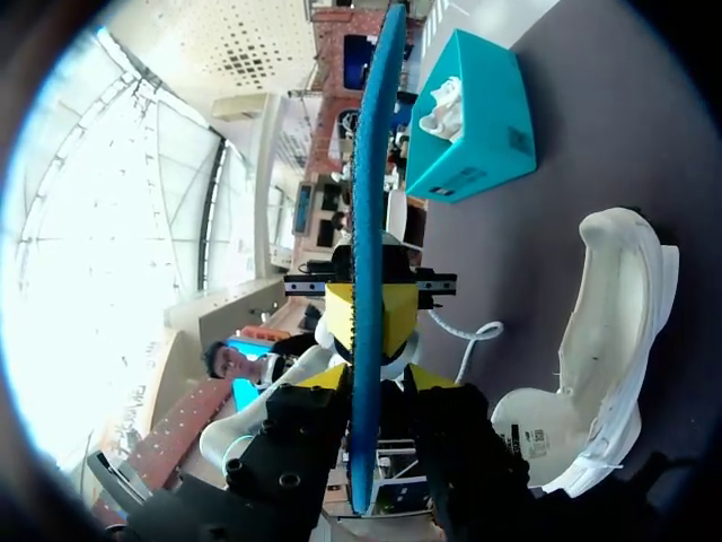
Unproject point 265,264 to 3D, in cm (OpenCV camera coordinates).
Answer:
(-363.6, -41.2, 709.4)

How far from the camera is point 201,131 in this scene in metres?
4.73

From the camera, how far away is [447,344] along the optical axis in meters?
0.59

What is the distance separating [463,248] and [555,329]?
1.121 ft

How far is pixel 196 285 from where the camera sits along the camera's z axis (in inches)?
222.78

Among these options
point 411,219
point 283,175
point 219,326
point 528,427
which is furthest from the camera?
point 283,175

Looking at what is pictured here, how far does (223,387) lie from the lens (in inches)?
117.72

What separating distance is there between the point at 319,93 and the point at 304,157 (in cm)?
202.5

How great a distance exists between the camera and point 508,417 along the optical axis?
0.411ft

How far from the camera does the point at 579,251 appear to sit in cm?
21.5

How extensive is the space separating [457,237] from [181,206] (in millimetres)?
7426

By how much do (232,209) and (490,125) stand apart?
313.50 inches

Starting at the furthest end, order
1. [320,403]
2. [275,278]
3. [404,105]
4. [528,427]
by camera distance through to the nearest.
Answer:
1. [275,278]
2. [404,105]
3. [528,427]
4. [320,403]

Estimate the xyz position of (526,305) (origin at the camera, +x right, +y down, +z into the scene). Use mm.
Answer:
(229, 43, 315)

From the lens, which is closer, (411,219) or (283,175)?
(411,219)

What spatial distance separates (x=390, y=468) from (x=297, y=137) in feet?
24.59

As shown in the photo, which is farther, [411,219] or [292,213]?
[292,213]

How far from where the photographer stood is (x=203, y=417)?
2.24m

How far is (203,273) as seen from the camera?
585.2 centimetres

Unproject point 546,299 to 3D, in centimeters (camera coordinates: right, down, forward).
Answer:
(23.7, 3.1, 27.2)

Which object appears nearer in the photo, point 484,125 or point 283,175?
point 484,125

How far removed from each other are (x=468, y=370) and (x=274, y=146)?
24.206 ft

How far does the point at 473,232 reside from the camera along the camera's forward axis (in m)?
0.51
